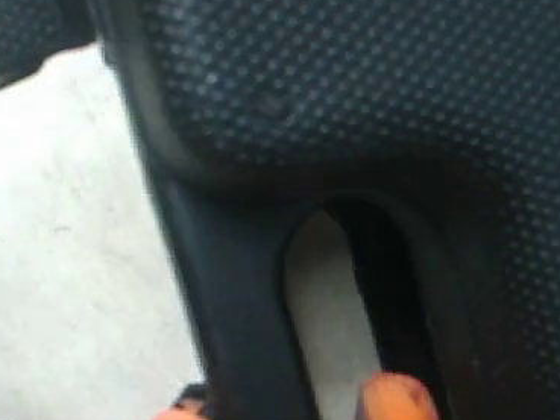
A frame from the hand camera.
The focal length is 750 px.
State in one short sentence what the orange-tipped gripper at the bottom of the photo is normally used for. It is normally used for gripping and picking up objects.
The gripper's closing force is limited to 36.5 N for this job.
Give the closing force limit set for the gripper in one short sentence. The gripper's closing force limit is 36.5 N.
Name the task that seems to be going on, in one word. Grasping
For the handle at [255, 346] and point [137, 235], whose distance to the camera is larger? Point [137, 235].
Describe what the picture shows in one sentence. A close-up of a black, dotted-texture object with a rounded slot in it, above a pale surface, with orange gripper tips at the bottom edge.
